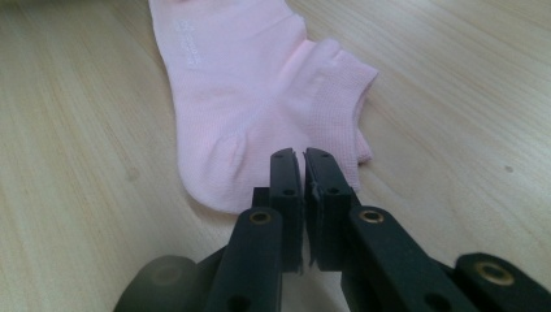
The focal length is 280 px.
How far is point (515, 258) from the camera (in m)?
0.103
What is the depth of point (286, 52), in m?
0.147
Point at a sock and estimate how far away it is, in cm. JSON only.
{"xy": [268, 87], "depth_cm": 13.0}
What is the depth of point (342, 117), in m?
0.112
